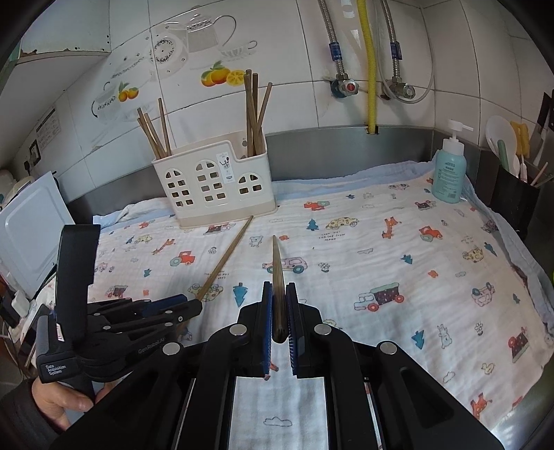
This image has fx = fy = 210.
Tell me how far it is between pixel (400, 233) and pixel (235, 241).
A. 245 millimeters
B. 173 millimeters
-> A. 245 millimeters
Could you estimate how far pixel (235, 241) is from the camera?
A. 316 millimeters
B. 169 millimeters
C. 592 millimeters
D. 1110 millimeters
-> A. 316 millimeters
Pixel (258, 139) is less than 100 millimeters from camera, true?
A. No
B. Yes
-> A. No
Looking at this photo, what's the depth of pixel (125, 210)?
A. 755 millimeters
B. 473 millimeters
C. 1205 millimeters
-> B. 473 millimeters
